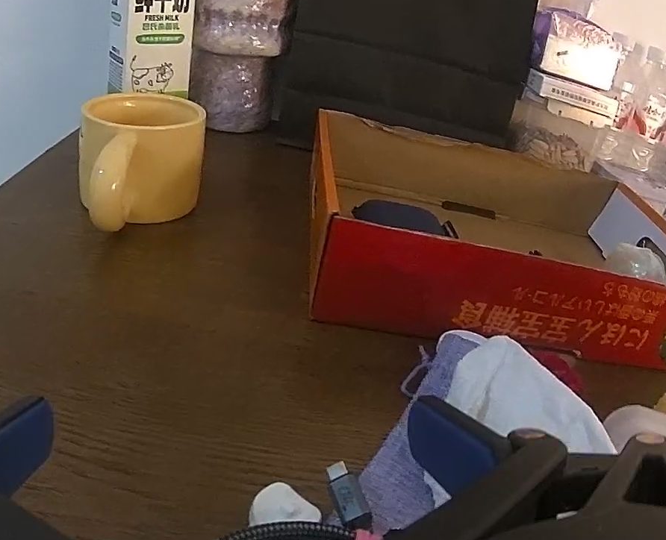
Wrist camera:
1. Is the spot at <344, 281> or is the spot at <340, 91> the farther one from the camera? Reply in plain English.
the spot at <340, 91>
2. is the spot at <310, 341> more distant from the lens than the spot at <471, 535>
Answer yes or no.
Yes
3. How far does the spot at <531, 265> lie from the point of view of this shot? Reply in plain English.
Around 12.4 inches.
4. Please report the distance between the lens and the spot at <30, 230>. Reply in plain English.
The depth is 14.1 inches.
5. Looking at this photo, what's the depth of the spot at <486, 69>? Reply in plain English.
Maybe 22.4 inches.
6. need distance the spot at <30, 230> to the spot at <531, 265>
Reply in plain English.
13.3 inches
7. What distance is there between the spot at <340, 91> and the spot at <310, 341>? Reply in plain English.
My estimate is 14.1 inches.
